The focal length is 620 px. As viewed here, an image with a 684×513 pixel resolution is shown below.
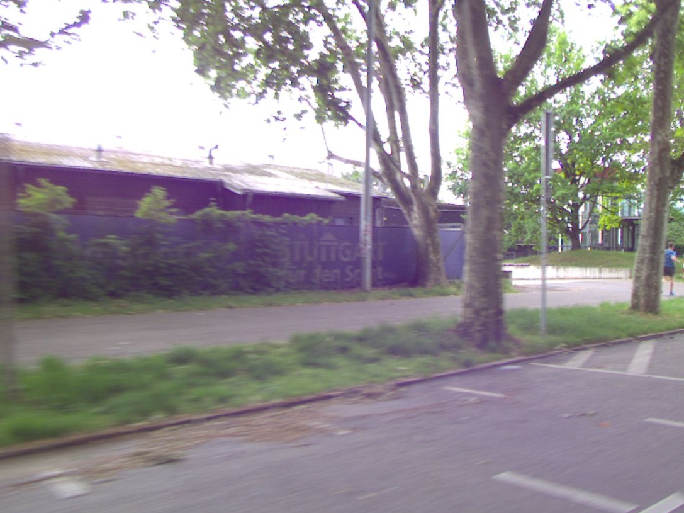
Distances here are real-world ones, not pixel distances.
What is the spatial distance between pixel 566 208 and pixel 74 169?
31208 mm

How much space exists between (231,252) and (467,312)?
803cm

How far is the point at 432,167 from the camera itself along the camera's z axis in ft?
68.0

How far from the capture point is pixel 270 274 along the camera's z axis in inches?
670

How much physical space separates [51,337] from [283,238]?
8.71m

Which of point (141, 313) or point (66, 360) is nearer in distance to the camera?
point (66, 360)

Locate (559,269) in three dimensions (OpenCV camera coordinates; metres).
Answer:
(12.62, 0.71, 36.27)

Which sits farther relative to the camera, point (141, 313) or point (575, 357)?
point (141, 313)

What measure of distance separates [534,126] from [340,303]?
97.3 feet

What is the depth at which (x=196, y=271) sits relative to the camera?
1565 centimetres

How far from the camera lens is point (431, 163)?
2072cm

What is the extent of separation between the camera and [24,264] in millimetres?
13209

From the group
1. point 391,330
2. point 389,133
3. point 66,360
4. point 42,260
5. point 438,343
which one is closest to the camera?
point 66,360

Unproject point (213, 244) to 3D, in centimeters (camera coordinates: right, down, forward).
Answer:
(-336, -31, 1641)

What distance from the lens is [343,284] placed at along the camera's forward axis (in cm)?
1948

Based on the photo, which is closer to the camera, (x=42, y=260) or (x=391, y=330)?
(x=391, y=330)

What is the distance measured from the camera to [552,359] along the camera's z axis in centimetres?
1037

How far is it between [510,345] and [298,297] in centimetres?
665

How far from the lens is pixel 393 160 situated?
22.0m

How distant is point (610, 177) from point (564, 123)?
20.1 feet

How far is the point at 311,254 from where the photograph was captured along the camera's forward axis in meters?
18.7

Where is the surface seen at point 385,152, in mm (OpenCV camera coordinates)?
(1390, -3208, 19881)

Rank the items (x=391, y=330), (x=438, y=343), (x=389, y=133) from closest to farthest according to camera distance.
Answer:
1. (x=438, y=343)
2. (x=391, y=330)
3. (x=389, y=133)
